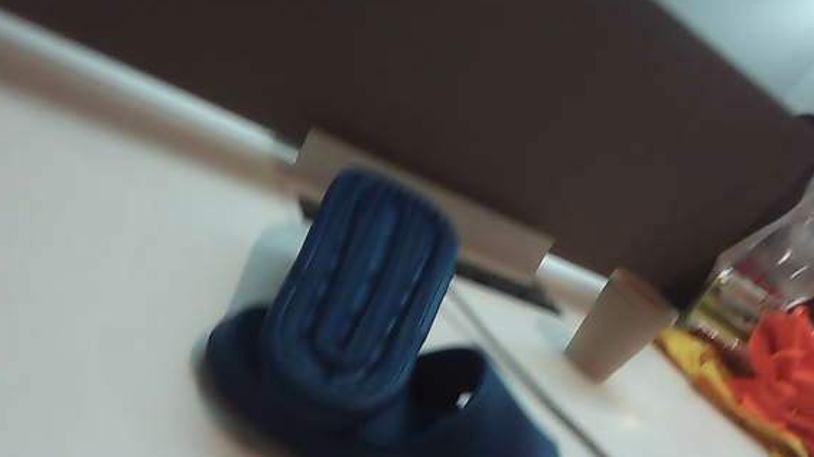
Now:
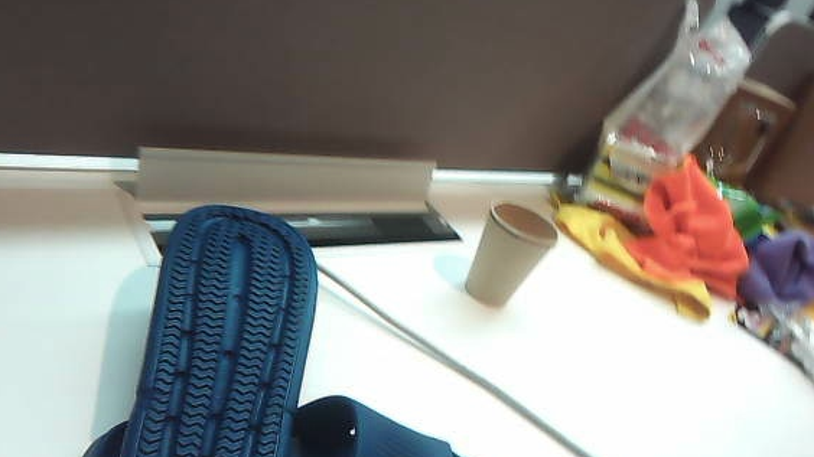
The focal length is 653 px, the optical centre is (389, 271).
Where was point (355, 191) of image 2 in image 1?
[474, 241]
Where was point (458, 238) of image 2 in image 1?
[561, 314]
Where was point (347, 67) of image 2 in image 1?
[503, 122]
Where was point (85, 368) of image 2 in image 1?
[225, 269]
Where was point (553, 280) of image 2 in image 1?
[648, 381]
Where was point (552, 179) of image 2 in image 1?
hidden
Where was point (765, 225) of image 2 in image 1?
out of view
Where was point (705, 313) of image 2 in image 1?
out of view
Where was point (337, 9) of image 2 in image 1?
[512, 65]
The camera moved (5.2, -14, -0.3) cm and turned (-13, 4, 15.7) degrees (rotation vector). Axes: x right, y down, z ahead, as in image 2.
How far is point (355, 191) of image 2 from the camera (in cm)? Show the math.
Match in image 1: (474, 241)
Lens distortion: small
Without the rotation = (474, 241) rotated by (13, -4, -15.7) degrees = (398, 74)
Disparity in y = 74 - 191 = -117 px
Pixels from centre = 74 - 271 = -197 px
Depth = (focal length * move down - pixels from centre * move ahead) / disparity = (653 * (-14) - (-197) * (-0.3)) / (-117) = (-9142 - 59.1) / (-117) = -9201.1 / (-117) = 78.6 cm
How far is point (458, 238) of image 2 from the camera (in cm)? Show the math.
Match in image 1: (561, 314)
Lens distortion: small
Without the rotation = (561, 314) rotated by (13, -4, -15.7) degrees = (501, 125)
Disparity in y = 125 - 238 = -113 px
Pixels from centre = 125 - 271 = -146 px
Depth = (focal length * move down - pixels from centre * move ahead) / disparity = (653 * (-14) - (-146) * (-0.3)) / (-113) = (-9142 - 43.8) / (-113) = -9185.8 / (-113) = 81.3 cm
